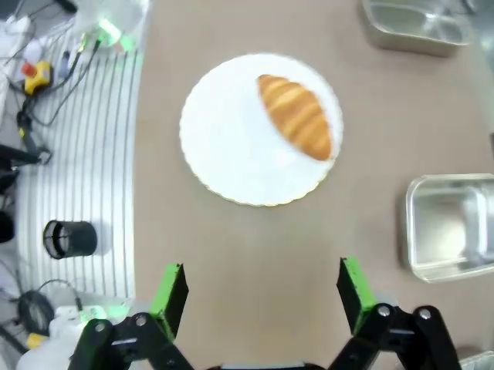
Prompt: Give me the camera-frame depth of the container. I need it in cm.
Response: roughly 32.7 centimeters

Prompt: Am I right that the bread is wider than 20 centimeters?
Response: no

